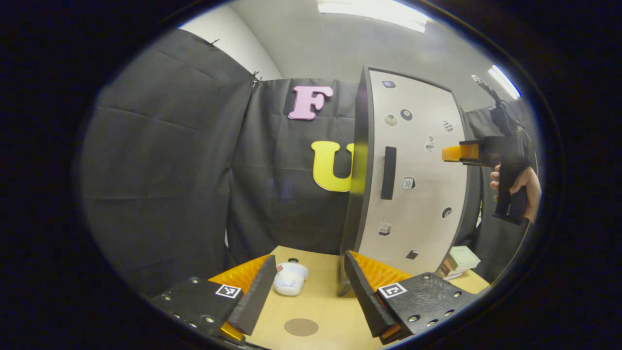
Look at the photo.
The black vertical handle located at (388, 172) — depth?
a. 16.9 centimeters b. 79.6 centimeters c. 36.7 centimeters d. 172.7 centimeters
c.
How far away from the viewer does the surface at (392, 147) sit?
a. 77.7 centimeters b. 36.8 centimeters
b.
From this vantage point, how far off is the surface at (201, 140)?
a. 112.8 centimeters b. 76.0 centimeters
b.
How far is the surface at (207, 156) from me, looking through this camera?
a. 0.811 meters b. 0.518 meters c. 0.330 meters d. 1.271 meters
a.
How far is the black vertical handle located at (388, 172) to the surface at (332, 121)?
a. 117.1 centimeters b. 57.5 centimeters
b.
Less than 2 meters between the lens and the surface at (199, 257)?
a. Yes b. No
a.
